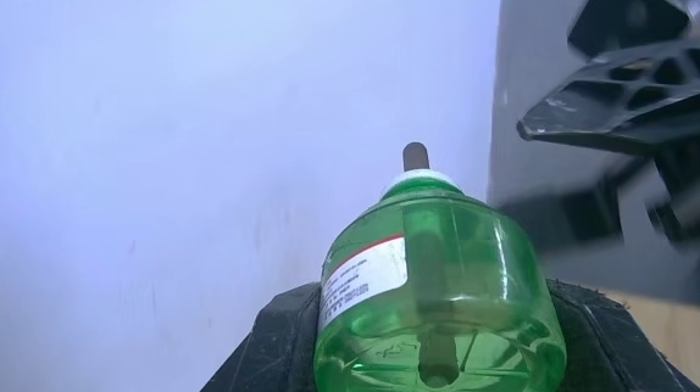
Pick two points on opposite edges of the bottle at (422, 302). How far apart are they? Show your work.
True size ≈ 3.9 cm
Edge pixels: (321, 294), (555, 314)
Apparent size = √((555 − 321)² + (314 − 294)²) = 235 px
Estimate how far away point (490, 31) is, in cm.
57.6
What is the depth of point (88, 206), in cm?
18.7
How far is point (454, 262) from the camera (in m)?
0.075
